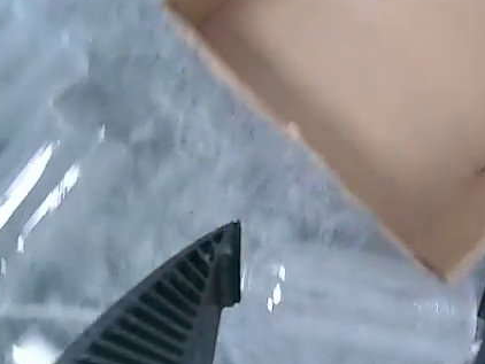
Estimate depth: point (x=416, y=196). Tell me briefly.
I'd estimate 24.8 cm.
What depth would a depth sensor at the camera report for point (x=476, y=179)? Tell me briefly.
Point (x=476, y=179) sits about 24.5 cm away.
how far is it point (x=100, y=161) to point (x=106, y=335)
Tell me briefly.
About 16.6 cm.
